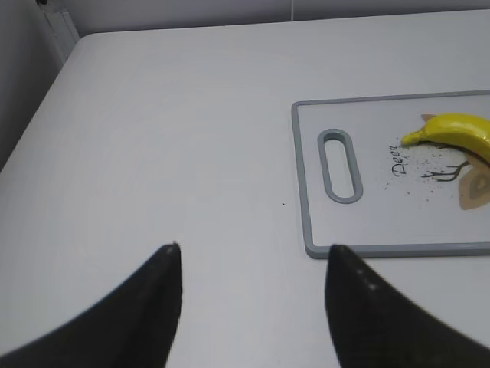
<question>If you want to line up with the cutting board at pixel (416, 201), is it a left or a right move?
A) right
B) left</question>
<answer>A) right</answer>
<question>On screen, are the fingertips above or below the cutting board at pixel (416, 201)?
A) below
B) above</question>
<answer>A) below</answer>
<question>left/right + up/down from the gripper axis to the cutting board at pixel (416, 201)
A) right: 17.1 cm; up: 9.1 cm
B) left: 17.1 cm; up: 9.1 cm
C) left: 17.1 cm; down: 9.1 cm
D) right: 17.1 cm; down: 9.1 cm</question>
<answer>D) right: 17.1 cm; down: 9.1 cm</answer>
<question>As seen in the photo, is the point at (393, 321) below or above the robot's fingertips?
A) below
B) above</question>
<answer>A) below</answer>
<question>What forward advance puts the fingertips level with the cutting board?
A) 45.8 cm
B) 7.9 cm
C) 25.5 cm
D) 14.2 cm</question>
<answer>C) 25.5 cm</answer>
